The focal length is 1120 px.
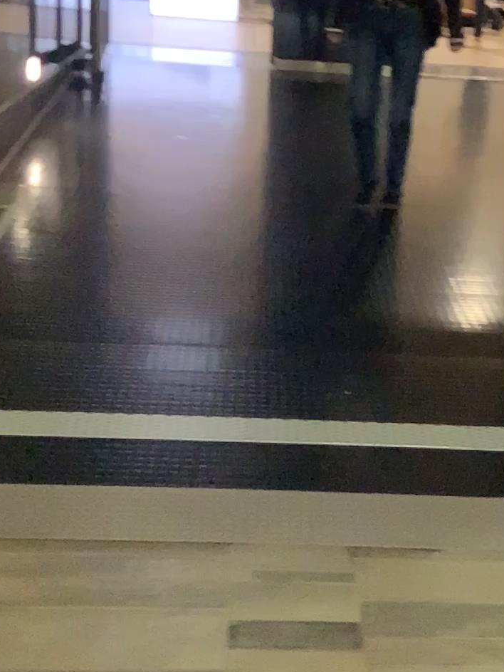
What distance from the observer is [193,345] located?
4029mm

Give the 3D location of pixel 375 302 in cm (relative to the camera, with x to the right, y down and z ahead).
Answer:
(50, -13, 451)

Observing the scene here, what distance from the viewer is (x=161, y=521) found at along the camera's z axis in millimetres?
3010

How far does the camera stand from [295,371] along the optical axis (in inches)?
152

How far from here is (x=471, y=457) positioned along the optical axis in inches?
132

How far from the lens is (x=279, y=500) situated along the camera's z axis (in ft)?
10.3

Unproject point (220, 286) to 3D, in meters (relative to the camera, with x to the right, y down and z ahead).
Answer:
(-0.13, -0.20, 4.57)

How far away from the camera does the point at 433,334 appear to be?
4.22 m

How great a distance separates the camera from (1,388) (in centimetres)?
364

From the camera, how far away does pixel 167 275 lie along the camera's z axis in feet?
15.3

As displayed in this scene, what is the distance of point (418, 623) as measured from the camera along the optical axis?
103 inches
